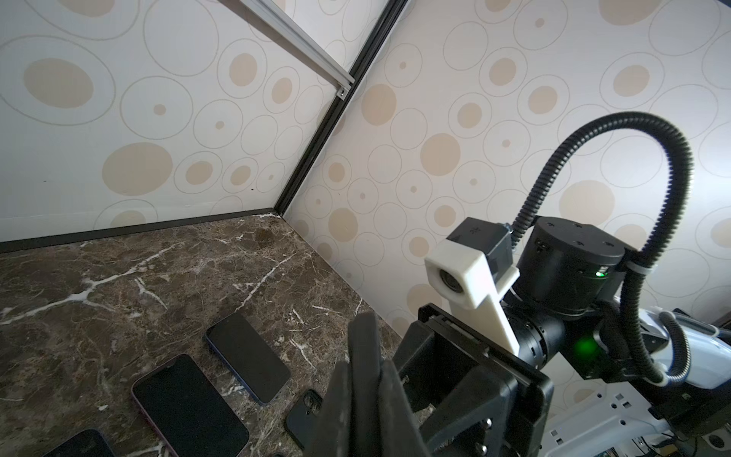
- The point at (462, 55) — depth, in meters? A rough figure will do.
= 0.65
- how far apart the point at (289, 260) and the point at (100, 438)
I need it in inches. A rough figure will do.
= 17
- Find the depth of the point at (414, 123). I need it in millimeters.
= 708
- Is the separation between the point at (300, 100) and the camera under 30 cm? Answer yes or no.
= No
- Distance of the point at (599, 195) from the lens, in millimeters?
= 589
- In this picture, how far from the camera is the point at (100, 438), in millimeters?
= 259
